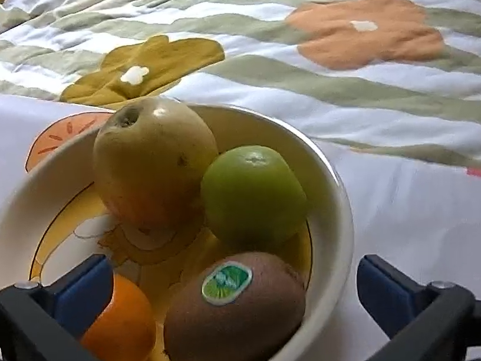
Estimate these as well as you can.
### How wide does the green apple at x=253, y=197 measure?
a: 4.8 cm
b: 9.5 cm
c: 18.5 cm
a: 4.8 cm

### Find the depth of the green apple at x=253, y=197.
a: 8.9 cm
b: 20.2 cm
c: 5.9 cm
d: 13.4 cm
b: 20.2 cm

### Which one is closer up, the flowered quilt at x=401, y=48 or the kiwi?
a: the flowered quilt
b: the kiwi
b: the kiwi

